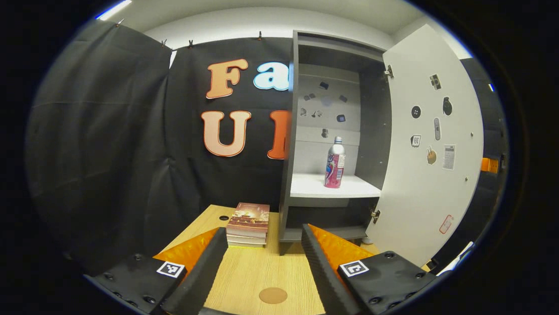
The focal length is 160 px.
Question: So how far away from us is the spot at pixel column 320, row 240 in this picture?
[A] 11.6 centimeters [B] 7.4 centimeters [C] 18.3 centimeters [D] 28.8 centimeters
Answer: [A] 11.6 centimeters

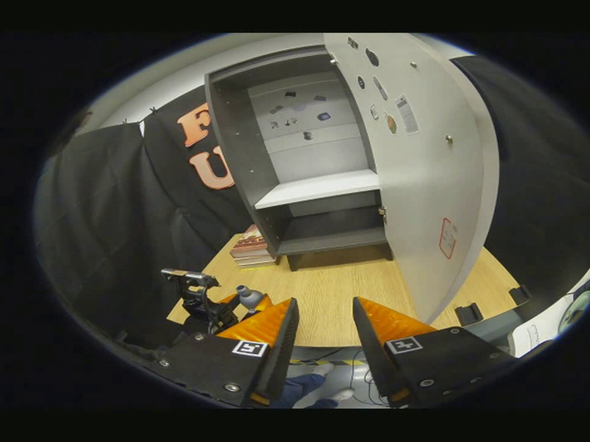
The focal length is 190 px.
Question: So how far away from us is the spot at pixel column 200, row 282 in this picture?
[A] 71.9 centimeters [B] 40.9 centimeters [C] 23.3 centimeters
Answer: [C] 23.3 centimeters

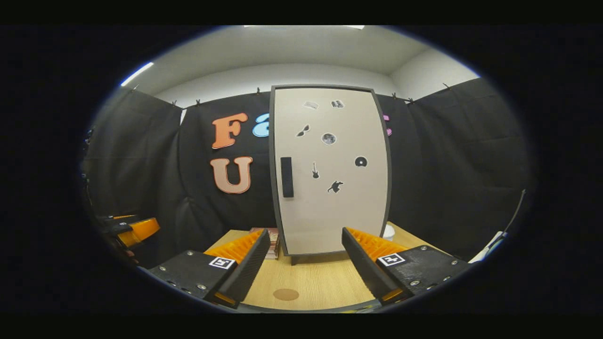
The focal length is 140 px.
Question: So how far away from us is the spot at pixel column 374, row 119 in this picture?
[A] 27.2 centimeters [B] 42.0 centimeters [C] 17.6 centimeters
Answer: [B] 42.0 centimeters

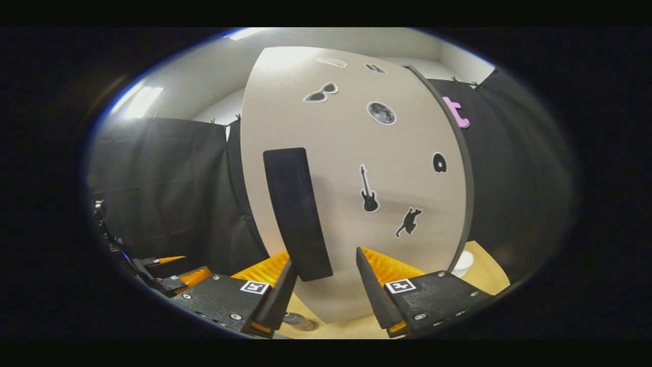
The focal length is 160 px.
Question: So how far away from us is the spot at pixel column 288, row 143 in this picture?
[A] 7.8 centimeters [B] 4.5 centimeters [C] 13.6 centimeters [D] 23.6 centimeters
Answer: [C] 13.6 centimeters

